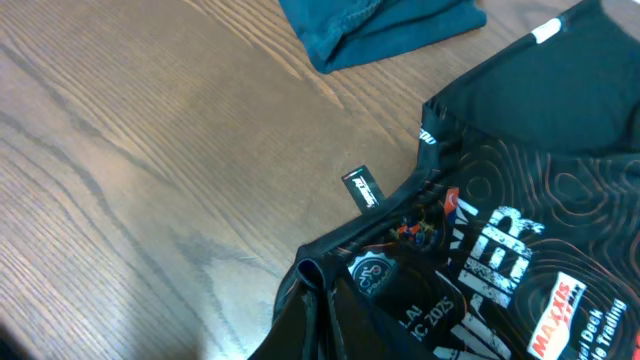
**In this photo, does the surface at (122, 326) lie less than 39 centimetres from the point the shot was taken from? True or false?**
true

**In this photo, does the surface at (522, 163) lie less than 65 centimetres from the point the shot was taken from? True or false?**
true

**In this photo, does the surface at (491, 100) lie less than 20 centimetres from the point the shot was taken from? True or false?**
false

